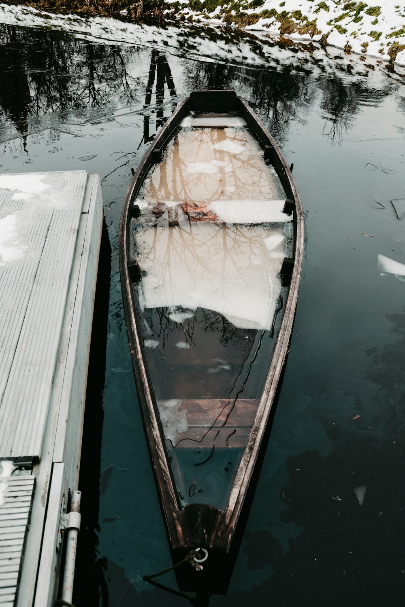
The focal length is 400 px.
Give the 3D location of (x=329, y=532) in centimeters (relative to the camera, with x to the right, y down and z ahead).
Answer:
(107, 194, 343)

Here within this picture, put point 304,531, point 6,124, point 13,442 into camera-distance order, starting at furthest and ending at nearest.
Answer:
point 6,124
point 304,531
point 13,442

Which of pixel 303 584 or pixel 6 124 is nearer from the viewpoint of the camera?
pixel 303 584

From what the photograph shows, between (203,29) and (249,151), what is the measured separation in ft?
51.3

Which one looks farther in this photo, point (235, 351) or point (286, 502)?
point (235, 351)

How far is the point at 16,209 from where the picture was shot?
521cm

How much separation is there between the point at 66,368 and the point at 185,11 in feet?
78.2

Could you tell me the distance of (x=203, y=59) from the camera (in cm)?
1544

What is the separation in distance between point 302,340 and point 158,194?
11.1ft

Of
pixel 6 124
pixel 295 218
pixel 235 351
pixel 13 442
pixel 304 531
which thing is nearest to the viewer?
pixel 13 442

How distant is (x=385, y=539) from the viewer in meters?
3.38

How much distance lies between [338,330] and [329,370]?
0.70 meters

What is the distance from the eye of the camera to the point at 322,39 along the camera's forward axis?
1750 centimetres

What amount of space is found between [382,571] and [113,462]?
2466 mm

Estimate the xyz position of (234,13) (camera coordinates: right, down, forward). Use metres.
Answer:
(1.59, -14.27, 19.94)

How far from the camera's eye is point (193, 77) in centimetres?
1370

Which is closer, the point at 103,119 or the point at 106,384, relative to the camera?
the point at 106,384

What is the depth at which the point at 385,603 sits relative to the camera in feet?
9.94

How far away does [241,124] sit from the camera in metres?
8.87

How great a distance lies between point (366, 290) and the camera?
5.78m

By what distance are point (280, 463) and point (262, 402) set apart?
90 centimetres

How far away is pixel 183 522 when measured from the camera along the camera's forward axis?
2.73 m

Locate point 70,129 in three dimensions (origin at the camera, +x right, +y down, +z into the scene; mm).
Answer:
(-3424, -4505, 10484)
